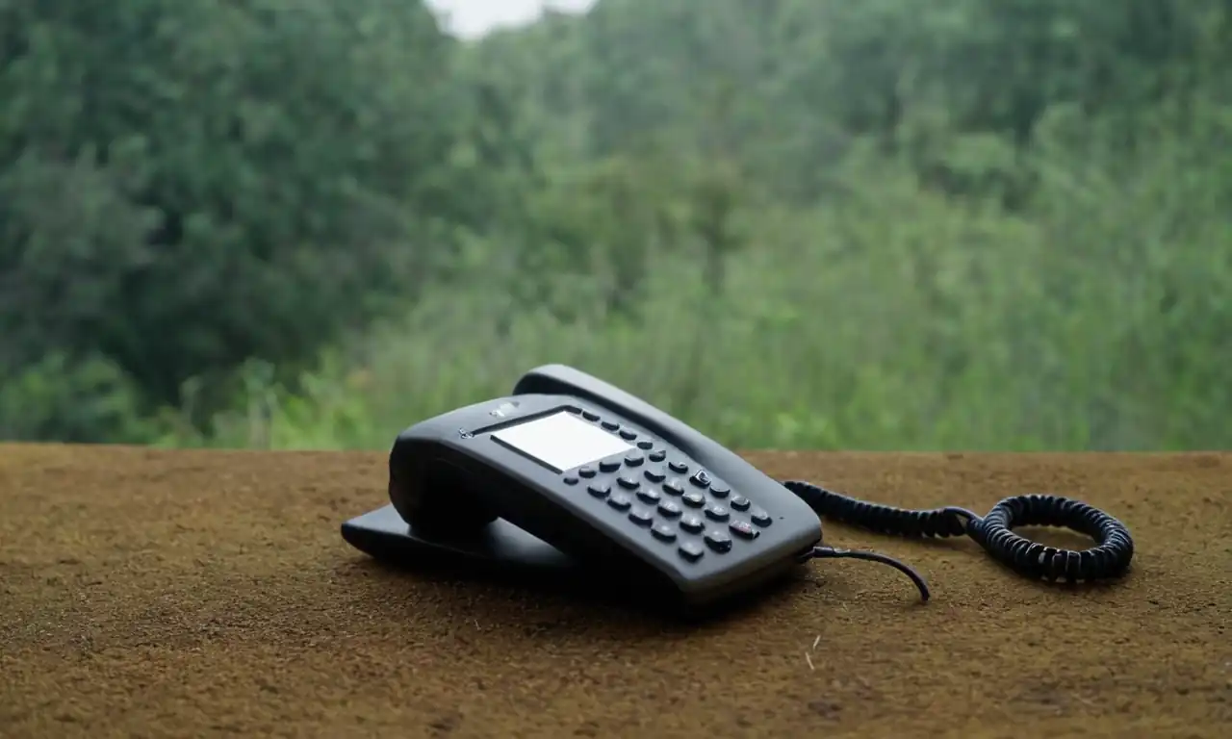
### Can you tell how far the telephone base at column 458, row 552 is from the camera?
85.0 cm

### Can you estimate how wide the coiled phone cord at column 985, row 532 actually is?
5.8 cm

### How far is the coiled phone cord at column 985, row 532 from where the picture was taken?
89.8 cm

